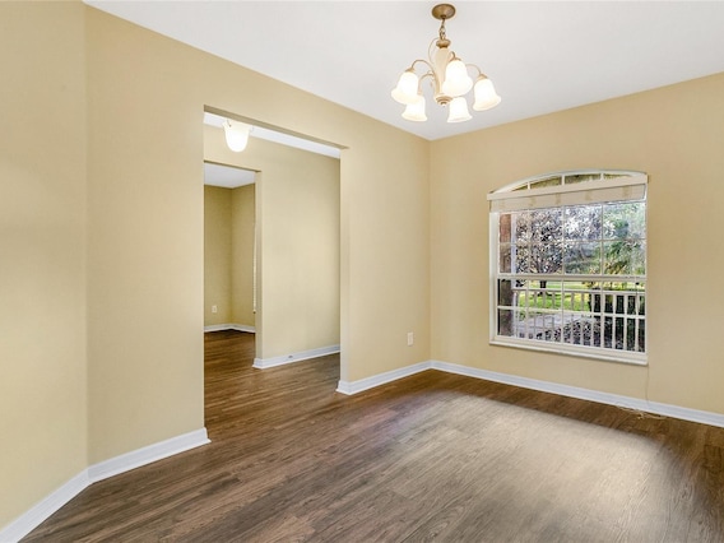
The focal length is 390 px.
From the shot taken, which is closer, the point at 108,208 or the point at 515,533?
the point at 515,533

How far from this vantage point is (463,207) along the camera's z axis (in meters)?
4.35

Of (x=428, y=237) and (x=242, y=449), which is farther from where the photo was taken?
(x=428, y=237)

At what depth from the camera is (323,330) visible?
5486 mm

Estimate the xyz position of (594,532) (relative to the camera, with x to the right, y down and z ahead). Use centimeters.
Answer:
(107, 119, 177)

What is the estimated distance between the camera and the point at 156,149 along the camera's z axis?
8.18 feet

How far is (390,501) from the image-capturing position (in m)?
2.04

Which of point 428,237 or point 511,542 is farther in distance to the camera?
point 428,237

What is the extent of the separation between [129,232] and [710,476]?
368 cm

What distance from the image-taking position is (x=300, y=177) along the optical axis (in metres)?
5.16

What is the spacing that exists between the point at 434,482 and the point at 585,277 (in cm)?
247

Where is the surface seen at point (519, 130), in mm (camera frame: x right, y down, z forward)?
(1590, -1418, 3915)

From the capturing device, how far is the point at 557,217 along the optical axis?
382cm

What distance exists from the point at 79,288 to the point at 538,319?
381cm

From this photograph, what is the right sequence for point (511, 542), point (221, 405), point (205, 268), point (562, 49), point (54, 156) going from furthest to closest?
1. point (205, 268)
2. point (221, 405)
3. point (562, 49)
4. point (54, 156)
5. point (511, 542)

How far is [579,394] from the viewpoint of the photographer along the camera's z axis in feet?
11.7

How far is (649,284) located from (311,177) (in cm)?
395

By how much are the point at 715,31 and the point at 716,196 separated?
1179mm

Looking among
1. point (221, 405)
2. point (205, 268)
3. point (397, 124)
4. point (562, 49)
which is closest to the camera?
point (562, 49)

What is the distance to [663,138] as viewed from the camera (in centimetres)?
311

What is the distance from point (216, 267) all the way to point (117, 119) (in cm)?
557

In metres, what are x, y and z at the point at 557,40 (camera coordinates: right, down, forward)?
(1.25, -1.48, 2.48)

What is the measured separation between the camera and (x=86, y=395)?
2.22 meters
